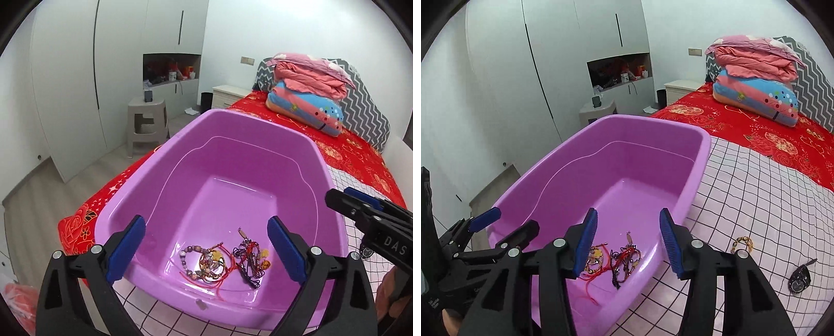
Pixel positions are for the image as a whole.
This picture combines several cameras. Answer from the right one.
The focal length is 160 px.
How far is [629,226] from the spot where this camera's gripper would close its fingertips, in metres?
0.227

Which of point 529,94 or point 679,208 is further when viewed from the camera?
point 529,94

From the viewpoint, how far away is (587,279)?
0.869 ft

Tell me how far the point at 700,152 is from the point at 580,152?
0.237 meters

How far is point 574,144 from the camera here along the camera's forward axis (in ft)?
1.001

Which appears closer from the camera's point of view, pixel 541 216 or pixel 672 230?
pixel 672 230

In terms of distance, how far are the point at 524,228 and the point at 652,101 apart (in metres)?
2.390

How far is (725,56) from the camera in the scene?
622mm

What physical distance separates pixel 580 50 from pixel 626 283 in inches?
65.99

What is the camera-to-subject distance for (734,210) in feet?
1.046

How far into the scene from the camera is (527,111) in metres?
1.065

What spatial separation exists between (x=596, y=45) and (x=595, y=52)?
9.0cm

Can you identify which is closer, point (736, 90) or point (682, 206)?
point (682, 206)

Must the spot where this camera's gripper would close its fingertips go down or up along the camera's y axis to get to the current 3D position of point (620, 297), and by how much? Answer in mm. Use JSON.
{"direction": "down", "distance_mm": 57}

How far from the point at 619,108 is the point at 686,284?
6.194ft

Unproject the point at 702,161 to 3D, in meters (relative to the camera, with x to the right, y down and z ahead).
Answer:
(0.098, -0.020, 0.195)

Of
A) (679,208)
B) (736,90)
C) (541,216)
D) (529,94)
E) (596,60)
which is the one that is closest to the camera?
(679,208)

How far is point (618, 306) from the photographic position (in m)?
0.091

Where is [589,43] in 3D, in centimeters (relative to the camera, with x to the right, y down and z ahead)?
(-38.9, -129.9, 110.6)

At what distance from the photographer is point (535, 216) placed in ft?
0.853

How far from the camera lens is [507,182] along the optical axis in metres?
1.491

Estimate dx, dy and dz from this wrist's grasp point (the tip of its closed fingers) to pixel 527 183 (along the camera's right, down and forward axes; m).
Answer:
(-0.178, -0.024, 0.110)

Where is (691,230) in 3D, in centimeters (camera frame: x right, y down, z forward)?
(13.7, 11.6, 31.1)

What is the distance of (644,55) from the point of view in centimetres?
174.3

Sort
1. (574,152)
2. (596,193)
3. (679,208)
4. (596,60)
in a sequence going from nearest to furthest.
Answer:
(679,208) < (574,152) < (596,193) < (596,60)

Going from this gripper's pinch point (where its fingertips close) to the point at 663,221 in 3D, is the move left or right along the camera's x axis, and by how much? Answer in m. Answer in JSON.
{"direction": "right", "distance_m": 0.026}

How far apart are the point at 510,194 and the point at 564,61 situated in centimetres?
140.2
